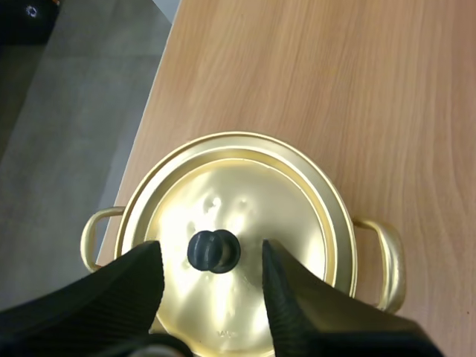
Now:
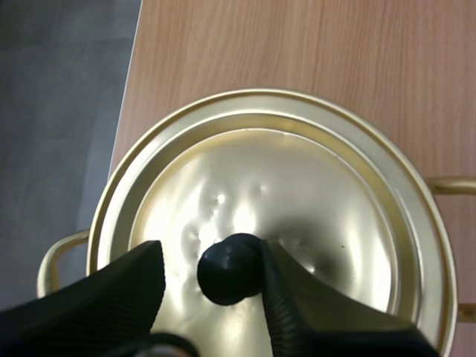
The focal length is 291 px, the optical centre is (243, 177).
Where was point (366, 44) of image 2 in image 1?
[326, 75]
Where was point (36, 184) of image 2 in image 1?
[64, 178]
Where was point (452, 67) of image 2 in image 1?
[383, 96]
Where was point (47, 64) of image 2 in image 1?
[88, 73]
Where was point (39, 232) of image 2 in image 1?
[60, 222]
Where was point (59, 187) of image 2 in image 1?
[84, 183]
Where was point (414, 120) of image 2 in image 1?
[353, 132]
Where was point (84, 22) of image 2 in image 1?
[125, 39]
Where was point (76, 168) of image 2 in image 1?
[100, 167]
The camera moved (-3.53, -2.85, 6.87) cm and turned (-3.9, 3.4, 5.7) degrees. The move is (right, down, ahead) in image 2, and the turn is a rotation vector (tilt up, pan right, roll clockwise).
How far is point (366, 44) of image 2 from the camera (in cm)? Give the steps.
Match in image 1: (326, 75)
Lens distortion: small
Corrected for the turn = (326, 75) rotated by (3.9, -3.4, -5.7) degrees = (298, 47)
Disparity in x = 298 − 366 = -68 px
Pixels from centre = 298 − 243 = 55 px
Depth = (focal length × move right − pixels from centre × move ahead) ÷ disparity = (291 × (-3.53) − 55 × 6.87) ÷ (-68) = (-1027.23 − 377.85) ÷ (-68) = -1405.08 ÷ (-68) = 20.7 cm
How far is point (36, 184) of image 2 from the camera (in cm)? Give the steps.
Match in image 1: (64, 178)
Lens distortion: small
Corrected for the turn = (64, 178) rotated by (3.9, -3.4, -5.7) degrees = (39, 177)
Disparity in y = 177 − 184 = -7 px, too small to triangulate
Depth ≈ 129.0 cm
